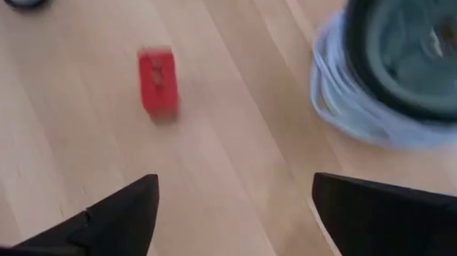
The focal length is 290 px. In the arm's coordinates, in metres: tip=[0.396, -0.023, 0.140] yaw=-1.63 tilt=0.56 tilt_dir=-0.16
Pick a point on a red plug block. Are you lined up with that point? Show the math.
Red plug block: pixel (157, 76)
Going straight down, the gripper lands at: (214, 193)
Error right in the picture ≈ -0.047 m
Error up in the picture ≈ 0.085 m
Picture right, in the arm's axes = (cos(yaw), sin(yaw)) = (cos(-1.63), sin(-1.63)) = (-0.059, -0.998)
Picture up, in the arm's axes = (-sin(yaw), cos(yaw)) = (0.998, -0.059)
Move = error right × picture right + error up × picture up = -0.047 × (-0.059, -0.998) + 0.085 × (0.998, -0.059) = (0.088, 0.042) m
Target = tip + move = (0.396, -0.023) + (0.088, 0.042) = (0.484, 0.019) m
Distance to move = √(0.088² + 0.042²) = 0.098 m
Lined up (within 0.02 m)? 0.098 ≥ 0.02, so no
